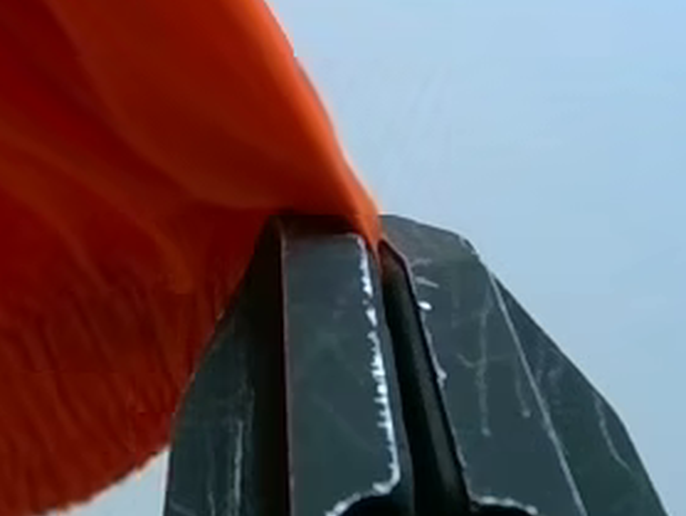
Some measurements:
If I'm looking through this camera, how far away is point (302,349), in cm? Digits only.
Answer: 7
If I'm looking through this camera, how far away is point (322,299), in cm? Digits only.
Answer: 7
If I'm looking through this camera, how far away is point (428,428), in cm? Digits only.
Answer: 7
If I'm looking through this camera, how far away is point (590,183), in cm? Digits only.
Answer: 49
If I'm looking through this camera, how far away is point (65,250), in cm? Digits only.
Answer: 11
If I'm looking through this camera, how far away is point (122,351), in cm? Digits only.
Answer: 11
